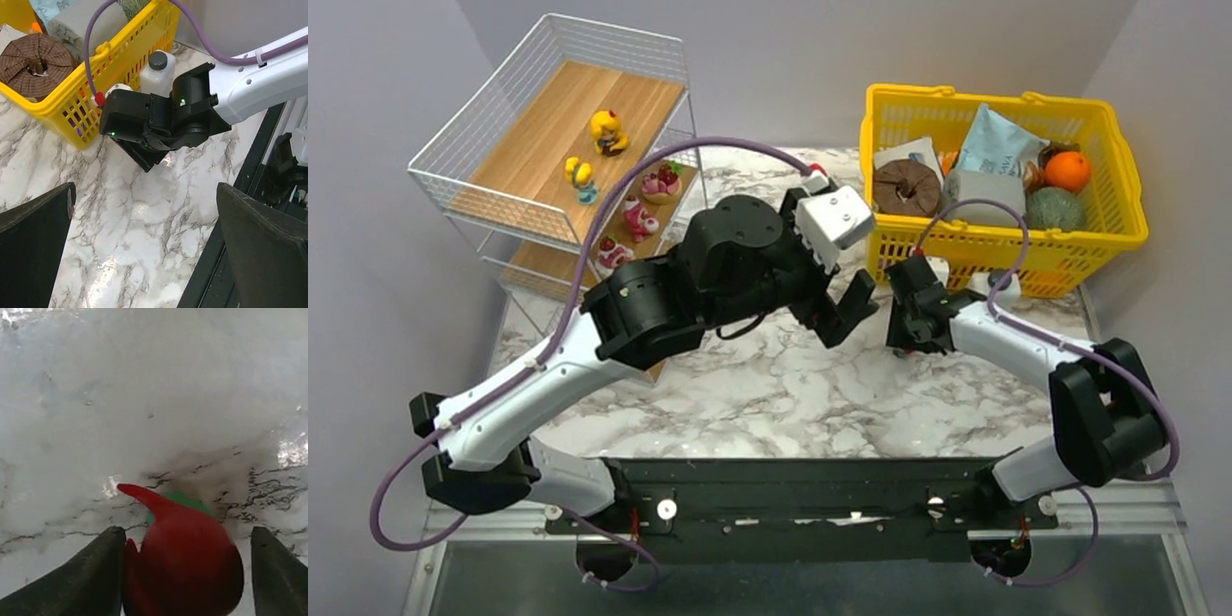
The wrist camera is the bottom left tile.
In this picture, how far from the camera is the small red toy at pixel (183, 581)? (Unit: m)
0.13 metres
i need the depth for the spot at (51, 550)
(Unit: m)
0.18 metres
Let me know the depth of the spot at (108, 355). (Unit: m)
0.16 metres
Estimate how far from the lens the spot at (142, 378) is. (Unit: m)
0.16 metres
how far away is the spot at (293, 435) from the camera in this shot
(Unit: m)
0.16 metres
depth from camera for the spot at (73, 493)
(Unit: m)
0.17 metres
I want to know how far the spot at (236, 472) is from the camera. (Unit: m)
0.17 metres
